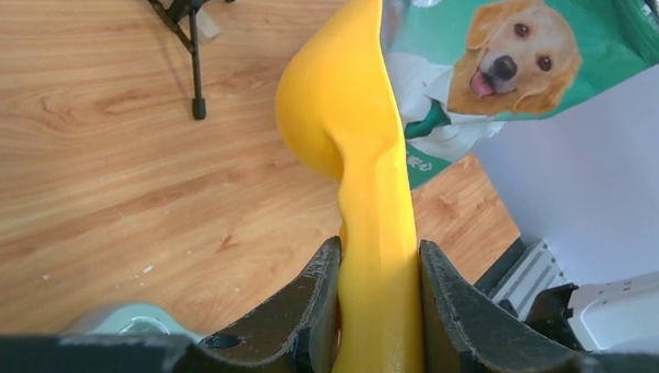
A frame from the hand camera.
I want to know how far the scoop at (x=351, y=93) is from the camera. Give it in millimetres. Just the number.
162
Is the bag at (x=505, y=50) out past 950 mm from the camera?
no
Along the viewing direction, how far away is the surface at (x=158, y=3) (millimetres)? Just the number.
502
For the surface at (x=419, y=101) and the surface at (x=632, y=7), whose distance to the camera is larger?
surface at (x=419, y=101)
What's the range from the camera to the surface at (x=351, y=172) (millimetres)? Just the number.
148
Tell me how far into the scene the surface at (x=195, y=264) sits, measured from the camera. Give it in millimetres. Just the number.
433
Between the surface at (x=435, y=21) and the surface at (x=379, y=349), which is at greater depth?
surface at (x=435, y=21)
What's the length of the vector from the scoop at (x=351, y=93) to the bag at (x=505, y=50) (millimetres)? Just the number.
321
